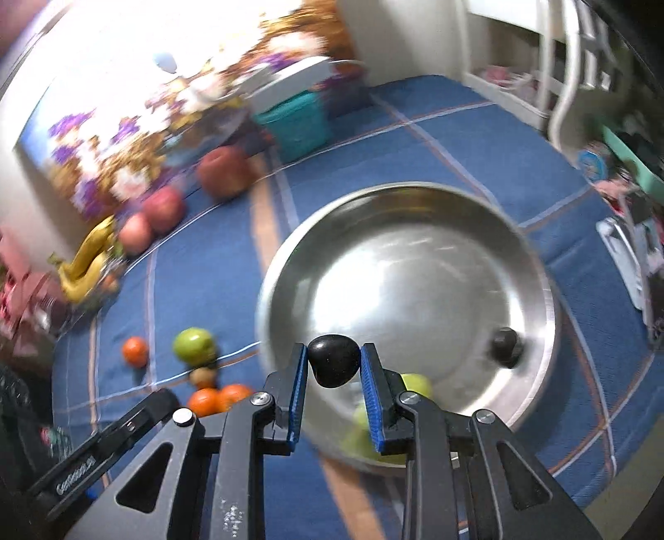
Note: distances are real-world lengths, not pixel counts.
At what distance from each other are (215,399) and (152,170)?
0.381 m

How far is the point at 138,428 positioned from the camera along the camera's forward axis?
4.16 inches

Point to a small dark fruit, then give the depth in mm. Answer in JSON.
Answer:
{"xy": [505, 347], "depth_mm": 148}

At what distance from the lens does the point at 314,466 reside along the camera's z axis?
164mm

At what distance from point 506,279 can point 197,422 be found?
0.225 metres

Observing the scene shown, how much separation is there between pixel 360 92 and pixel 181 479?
467 mm

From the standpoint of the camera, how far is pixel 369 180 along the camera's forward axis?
26.6 centimetres

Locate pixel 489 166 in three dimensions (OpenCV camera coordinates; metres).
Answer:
(0.186, -0.139, 0.232)

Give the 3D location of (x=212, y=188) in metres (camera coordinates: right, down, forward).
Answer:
(-0.160, -0.131, 0.299)

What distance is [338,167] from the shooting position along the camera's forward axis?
28.9 cm

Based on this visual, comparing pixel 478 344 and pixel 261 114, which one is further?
pixel 261 114

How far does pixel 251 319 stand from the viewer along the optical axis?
0.766 feet

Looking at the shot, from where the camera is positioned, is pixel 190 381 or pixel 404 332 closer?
pixel 404 332

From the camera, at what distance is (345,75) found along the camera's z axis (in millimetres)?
296

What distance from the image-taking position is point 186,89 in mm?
247

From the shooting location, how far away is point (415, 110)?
311 millimetres

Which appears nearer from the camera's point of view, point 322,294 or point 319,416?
point 319,416

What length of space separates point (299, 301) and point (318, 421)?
0.103m
